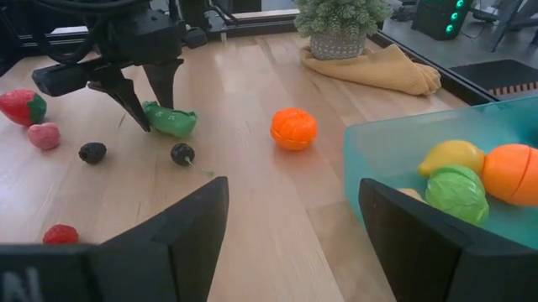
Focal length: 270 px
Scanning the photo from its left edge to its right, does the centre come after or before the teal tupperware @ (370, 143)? before
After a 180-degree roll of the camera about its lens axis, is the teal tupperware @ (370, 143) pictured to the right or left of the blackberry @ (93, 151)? left
